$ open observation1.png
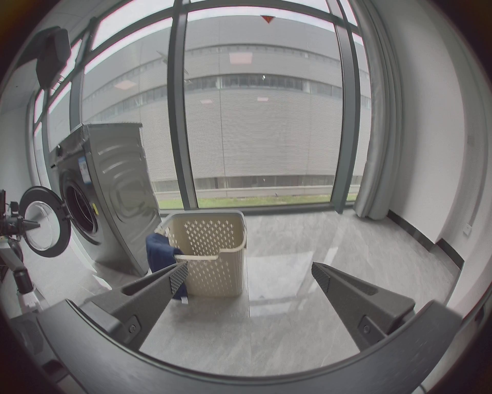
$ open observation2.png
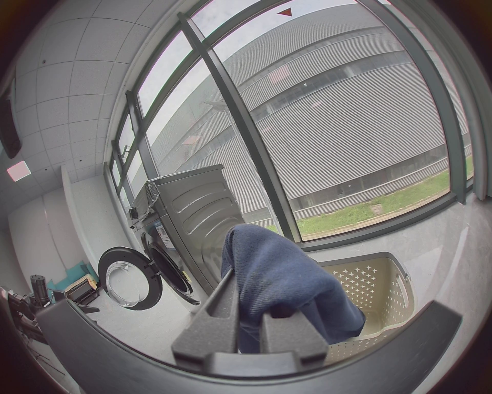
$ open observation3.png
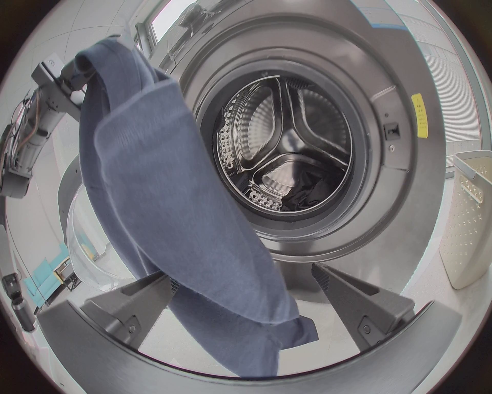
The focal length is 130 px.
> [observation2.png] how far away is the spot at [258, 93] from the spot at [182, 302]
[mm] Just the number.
1548
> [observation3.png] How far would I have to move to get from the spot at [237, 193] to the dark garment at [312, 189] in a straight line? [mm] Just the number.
192
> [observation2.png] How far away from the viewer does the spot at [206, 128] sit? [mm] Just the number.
1072
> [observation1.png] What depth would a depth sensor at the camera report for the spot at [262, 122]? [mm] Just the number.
982
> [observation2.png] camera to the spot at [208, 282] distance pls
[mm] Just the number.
420
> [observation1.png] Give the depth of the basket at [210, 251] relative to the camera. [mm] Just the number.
720
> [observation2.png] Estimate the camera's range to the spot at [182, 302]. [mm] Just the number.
702
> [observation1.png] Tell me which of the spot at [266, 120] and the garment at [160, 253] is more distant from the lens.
spot at [266, 120]
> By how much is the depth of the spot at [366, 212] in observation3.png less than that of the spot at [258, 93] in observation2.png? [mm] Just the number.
641
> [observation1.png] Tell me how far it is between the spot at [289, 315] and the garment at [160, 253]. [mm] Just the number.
595
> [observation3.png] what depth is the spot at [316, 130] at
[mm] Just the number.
367
